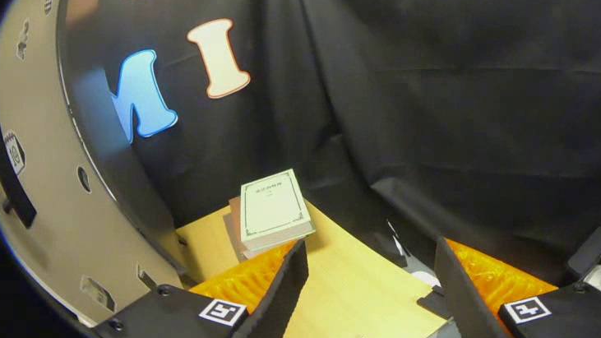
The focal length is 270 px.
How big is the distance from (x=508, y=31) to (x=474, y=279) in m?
0.657

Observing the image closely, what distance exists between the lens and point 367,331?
1.282 ft

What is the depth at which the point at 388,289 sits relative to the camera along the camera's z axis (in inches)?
18.17

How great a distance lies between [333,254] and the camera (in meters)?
0.603

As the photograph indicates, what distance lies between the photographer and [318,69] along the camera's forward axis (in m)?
0.879

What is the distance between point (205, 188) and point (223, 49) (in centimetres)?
55.6

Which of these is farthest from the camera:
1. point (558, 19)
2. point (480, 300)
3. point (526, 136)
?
point (526, 136)

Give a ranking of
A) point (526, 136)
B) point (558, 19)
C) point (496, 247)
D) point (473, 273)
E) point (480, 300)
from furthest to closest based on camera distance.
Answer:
point (496, 247) → point (526, 136) → point (558, 19) → point (473, 273) → point (480, 300)

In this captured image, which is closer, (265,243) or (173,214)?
(265,243)

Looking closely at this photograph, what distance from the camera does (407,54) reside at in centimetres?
63.7

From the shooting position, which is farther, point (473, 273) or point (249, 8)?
point (249, 8)

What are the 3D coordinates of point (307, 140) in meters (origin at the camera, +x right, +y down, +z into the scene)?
(0.024, -0.122, 0.989)

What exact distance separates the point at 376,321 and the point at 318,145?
2.447ft

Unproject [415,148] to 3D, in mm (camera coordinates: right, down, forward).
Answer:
(364, -70, 777)

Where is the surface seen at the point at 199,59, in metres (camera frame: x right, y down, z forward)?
(-0.375, -0.402, 0.798)

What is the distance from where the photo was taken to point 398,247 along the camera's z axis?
128.8cm

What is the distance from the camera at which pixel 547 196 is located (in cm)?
50.5

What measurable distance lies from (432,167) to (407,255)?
802mm

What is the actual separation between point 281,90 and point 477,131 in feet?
2.222

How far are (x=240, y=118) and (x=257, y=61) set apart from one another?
247 millimetres

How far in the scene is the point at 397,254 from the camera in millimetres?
1310

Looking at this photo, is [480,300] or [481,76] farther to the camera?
[481,76]

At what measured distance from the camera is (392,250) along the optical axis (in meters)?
1.293
